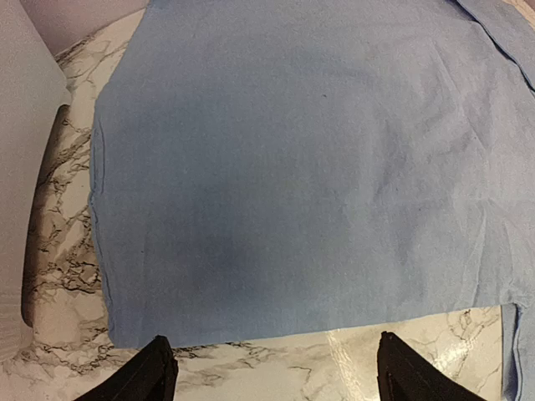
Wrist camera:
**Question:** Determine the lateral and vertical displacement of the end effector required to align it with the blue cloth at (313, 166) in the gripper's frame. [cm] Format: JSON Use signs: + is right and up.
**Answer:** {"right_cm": 3, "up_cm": 2}

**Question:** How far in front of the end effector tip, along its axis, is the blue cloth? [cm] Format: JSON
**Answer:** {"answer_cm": 15}

